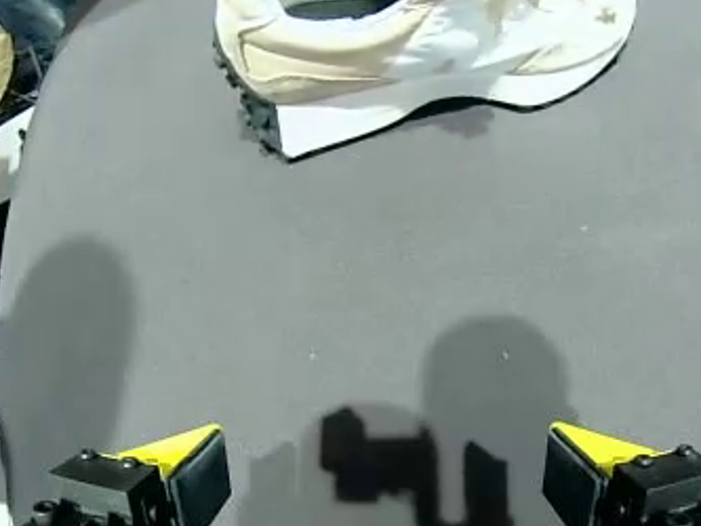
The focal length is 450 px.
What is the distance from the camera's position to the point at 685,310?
203 millimetres

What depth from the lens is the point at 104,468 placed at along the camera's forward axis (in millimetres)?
69

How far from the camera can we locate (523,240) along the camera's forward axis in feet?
0.76

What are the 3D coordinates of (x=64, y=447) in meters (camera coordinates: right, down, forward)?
(-0.188, 0.116, 0.228)

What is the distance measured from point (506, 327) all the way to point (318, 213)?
12.2 centimetres

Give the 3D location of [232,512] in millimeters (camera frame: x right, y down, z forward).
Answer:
(-65, 131, 204)

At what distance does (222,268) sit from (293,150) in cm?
8.2

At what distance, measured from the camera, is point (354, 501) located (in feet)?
0.65

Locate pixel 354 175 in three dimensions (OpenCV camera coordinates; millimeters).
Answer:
(2, -52, 261)

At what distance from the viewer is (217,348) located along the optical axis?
0.24 meters

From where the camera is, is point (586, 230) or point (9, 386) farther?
point (9, 386)

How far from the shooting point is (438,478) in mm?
197

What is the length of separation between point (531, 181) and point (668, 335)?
0.397 feet

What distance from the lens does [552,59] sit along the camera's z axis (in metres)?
0.23

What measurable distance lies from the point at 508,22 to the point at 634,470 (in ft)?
0.77

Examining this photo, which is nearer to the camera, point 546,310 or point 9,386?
point 546,310

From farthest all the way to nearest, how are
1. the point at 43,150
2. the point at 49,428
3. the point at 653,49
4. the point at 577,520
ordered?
the point at 43,150 → the point at 653,49 → the point at 49,428 → the point at 577,520

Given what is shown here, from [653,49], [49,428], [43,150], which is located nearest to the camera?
[49,428]

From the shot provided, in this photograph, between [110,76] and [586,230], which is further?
[110,76]

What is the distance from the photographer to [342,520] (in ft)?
0.64

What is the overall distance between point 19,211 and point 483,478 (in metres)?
0.39

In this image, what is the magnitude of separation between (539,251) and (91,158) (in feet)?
1.07

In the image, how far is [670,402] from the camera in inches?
7.38
